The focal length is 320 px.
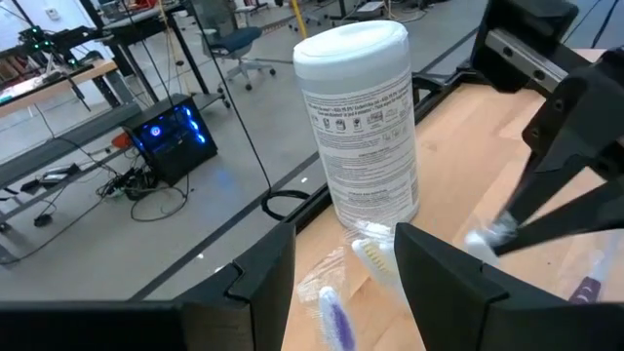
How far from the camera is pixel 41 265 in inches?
76.14

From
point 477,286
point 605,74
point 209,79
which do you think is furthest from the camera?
point 209,79

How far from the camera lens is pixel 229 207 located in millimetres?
1914

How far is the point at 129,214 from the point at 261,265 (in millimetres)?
2415

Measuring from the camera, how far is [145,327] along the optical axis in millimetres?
36

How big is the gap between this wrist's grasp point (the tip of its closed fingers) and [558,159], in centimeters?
9.9

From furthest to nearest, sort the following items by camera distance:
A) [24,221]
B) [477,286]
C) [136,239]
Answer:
[24,221] → [136,239] → [477,286]

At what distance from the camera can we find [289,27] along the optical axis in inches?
201.62

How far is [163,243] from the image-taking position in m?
1.809

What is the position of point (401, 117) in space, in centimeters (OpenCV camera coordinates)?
(8.0, -5.6, 29.2)

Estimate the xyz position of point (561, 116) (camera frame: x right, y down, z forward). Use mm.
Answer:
(113, -28, 143)

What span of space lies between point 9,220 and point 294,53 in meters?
3.296

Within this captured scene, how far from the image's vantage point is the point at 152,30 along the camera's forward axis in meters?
2.580

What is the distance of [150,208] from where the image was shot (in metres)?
2.128

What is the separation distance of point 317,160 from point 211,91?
1.928 meters

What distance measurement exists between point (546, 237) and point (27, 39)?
3032 mm

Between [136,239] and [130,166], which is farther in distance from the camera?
[130,166]

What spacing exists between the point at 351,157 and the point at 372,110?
2.05 inches

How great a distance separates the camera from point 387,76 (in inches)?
10.34

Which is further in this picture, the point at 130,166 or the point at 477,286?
the point at 130,166

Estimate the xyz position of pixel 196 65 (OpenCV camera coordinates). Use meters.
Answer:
(-1.166, -1.112, 3.101)

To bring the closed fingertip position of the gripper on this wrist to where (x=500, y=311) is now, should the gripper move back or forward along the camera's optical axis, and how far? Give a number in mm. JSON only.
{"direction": "back", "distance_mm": 55}

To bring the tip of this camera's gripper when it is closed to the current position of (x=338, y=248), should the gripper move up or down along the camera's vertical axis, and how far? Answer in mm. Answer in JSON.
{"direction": "down", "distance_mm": 63}

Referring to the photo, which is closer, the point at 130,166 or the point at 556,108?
the point at 556,108

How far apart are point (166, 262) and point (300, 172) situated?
36.19 inches

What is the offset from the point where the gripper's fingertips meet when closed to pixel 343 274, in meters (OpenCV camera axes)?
(0.021, 0.085, 0.232)

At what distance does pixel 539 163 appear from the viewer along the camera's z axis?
0.440ft
